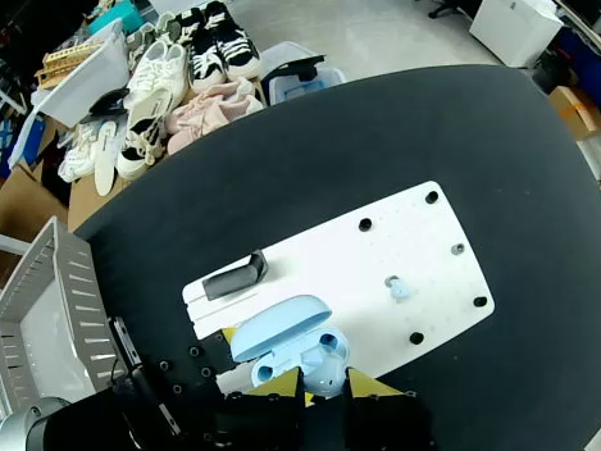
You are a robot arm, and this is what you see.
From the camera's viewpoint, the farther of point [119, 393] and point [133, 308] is point [133, 308].
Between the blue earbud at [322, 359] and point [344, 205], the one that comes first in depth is the blue earbud at [322, 359].
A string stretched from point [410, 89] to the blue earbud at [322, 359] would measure 37cm.
